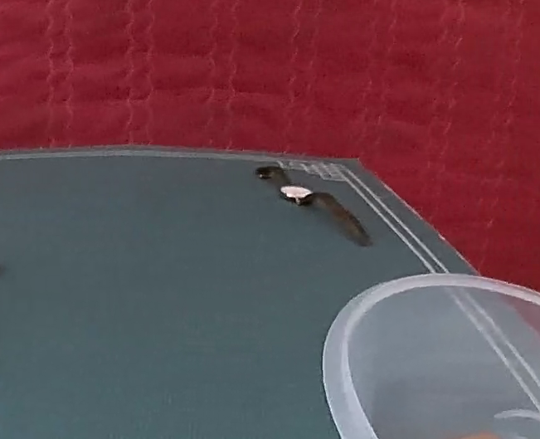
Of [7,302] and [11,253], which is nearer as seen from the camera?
[7,302]

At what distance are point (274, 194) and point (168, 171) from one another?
11.7cm

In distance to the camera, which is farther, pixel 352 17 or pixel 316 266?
pixel 352 17

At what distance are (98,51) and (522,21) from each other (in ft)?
1.895

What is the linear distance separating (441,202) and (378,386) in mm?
539

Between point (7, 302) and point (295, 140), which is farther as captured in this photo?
point (295, 140)

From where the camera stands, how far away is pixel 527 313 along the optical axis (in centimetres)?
29.3

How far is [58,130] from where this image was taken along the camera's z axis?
0.609 m

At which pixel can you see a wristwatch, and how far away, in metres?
(312, 198), 0.472 metres

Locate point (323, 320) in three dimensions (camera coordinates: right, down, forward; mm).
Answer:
(31, 57, 292)

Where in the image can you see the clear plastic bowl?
(354,373)

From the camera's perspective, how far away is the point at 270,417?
21.0cm

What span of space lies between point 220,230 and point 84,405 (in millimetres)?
215

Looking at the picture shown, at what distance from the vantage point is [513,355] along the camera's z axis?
11.24 inches

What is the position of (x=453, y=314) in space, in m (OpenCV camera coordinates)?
(0.109, 0.050, 0.286)

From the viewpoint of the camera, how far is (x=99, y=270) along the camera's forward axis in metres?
0.318

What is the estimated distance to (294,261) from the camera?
363 millimetres

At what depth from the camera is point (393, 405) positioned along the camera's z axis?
225mm

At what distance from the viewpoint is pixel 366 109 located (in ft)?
2.184
